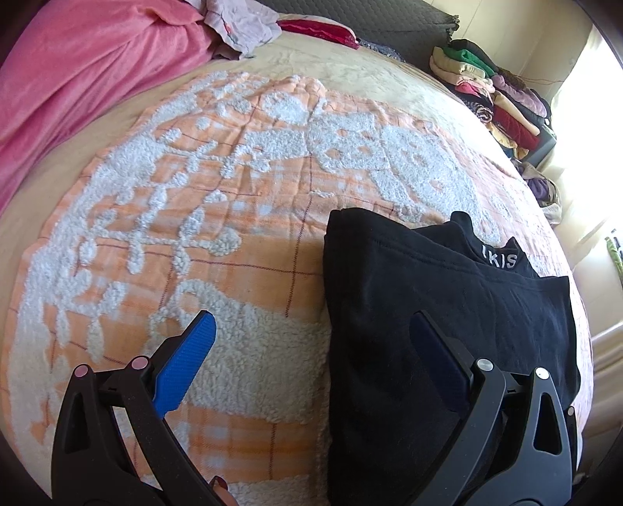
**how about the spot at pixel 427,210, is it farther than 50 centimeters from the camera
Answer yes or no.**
No.

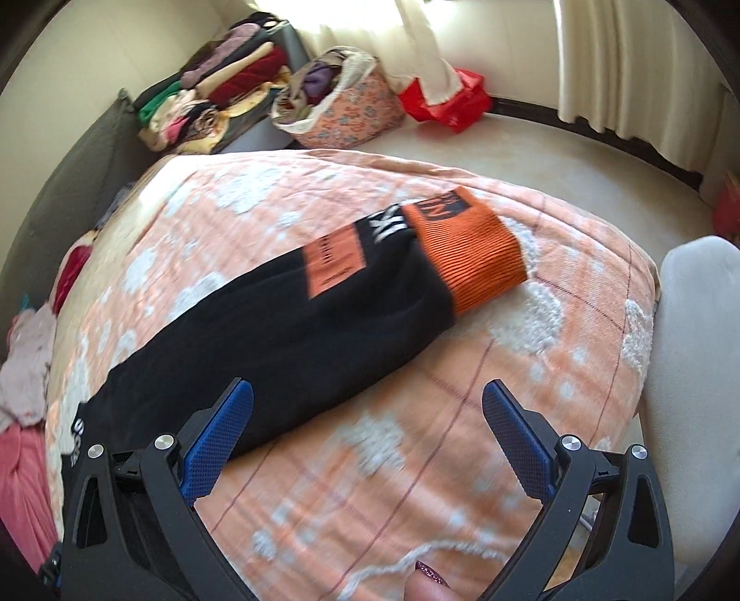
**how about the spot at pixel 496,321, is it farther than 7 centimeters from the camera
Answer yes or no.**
Yes.

